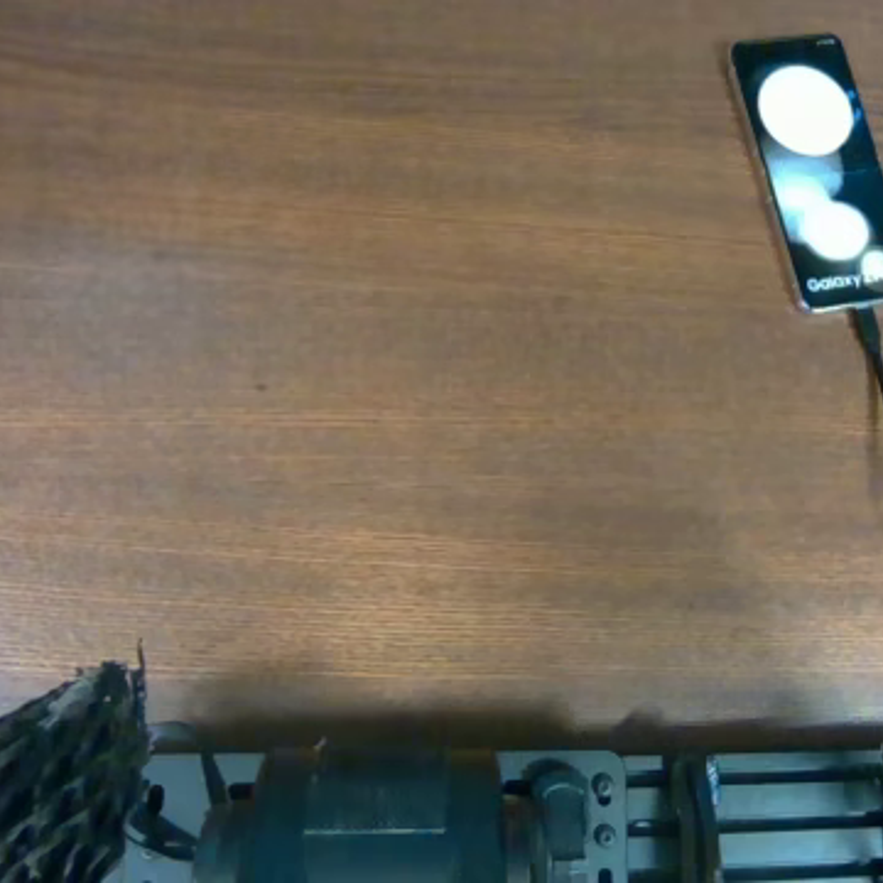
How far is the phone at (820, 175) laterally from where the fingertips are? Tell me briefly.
16.0 centimetres to the right or so.
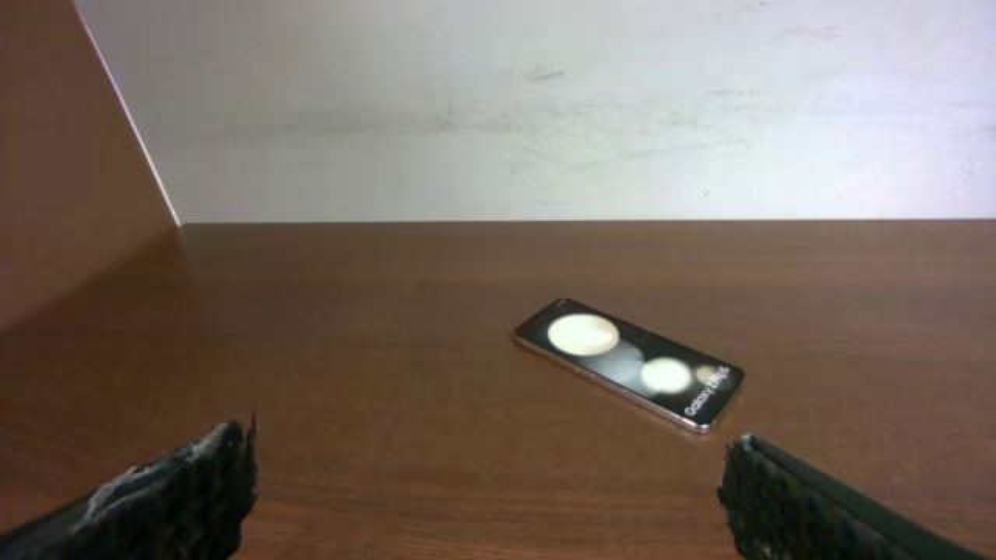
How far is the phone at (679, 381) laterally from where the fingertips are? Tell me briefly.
12.7 centimetres to the right or so.
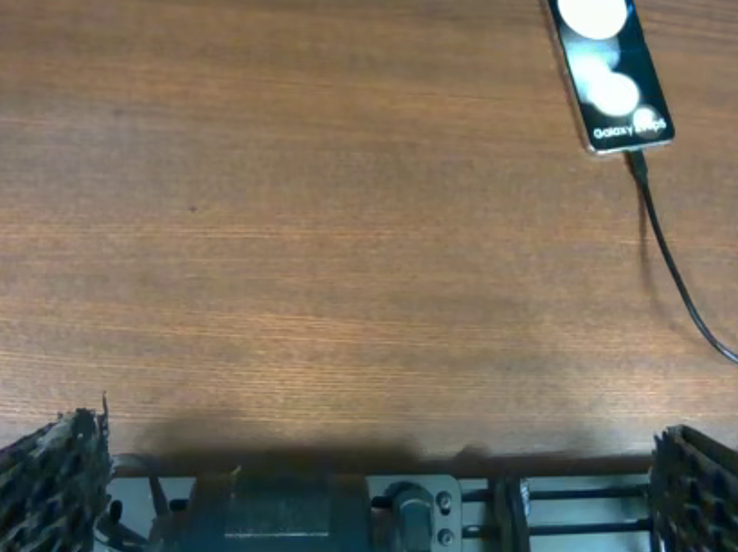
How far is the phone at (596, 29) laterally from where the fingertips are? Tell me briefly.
15.6 centimetres to the right or so.
